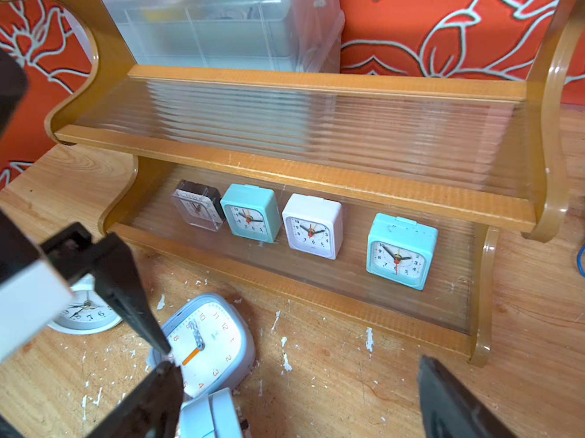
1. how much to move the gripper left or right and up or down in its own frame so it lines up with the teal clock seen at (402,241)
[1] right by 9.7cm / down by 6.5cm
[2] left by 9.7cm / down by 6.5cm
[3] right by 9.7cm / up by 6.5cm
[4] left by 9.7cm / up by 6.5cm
[1] right by 9.7cm / down by 6.5cm
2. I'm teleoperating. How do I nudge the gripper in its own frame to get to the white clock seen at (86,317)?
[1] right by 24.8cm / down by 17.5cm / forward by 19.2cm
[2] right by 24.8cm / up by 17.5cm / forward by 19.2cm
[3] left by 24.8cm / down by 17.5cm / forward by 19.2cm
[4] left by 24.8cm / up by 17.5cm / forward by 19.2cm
[3] left by 24.8cm / down by 17.5cm / forward by 19.2cm
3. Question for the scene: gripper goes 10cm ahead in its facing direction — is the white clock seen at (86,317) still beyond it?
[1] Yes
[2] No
[1] Yes
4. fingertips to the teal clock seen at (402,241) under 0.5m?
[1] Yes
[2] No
[1] Yes
